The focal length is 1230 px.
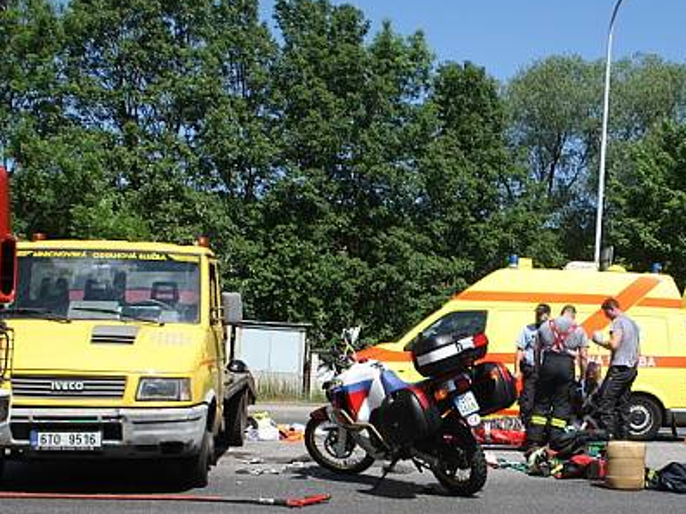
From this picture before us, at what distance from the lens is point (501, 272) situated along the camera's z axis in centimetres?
1718

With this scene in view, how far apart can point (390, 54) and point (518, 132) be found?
1961 centimetres

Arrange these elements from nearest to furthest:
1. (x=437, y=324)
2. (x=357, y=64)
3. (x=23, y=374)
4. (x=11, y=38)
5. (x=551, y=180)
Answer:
(x=23, y=374) < (x=437, y=324) < (x=11, y=38) < (x=357, y=64) < (x=551, y=180)

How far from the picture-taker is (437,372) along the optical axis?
10.5m

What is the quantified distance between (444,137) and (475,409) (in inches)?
1282

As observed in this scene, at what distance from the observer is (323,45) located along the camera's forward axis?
40366 mm

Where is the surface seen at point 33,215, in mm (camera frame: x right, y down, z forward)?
(-7601, -1033, 31388)

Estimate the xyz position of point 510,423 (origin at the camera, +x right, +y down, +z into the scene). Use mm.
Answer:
(2185, 2181, 16010)

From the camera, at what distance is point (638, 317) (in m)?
17.0

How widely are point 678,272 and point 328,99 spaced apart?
16.6 m

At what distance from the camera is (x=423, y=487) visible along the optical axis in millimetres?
10923

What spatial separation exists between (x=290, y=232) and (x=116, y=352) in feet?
99.8

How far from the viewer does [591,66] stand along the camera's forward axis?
58473 mm

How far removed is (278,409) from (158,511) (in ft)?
43.2

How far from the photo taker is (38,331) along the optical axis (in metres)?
10.2

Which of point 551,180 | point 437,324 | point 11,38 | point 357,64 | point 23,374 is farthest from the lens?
point 551,180

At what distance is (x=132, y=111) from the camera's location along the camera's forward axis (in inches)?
1573

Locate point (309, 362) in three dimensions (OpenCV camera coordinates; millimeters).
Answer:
(-716, 2278, 26778)

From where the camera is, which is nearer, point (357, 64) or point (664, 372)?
point (664, 372)

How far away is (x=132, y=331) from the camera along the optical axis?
33.9 ft

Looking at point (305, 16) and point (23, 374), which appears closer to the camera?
point (23, 374)

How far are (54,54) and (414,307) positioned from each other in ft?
45.3

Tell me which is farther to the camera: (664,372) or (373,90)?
(373,90)
